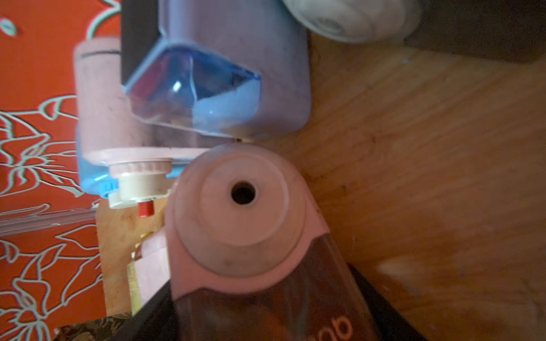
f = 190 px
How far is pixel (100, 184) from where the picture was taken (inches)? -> 5.7 in from the camera.
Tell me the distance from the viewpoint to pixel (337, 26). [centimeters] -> Its depth is about 7.1 cm.
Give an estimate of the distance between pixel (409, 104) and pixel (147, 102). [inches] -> 4.3 in or so.
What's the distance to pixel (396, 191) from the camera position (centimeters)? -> About 8.3 cm.
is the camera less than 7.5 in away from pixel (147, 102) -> Yes
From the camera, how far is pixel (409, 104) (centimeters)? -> The depth is 7.8 cm.
